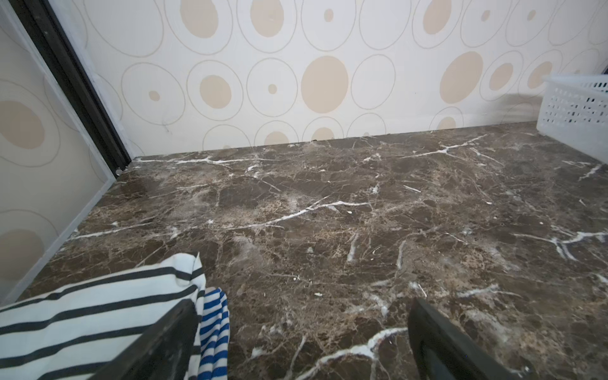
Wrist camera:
Q1. What lateral offset do the fingertips have to make up to be aligned with the cloth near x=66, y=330? Give it in m.
A1. left by 0.157

Q2. In the gripper's own coordinates, how far up or down is the cloth from its approach axis? Give it in m.
A2. down by 0.054

Q3. How far must you still advance to be level with the cloth? Give it in m. Leave out the unit.
A3. 0.024

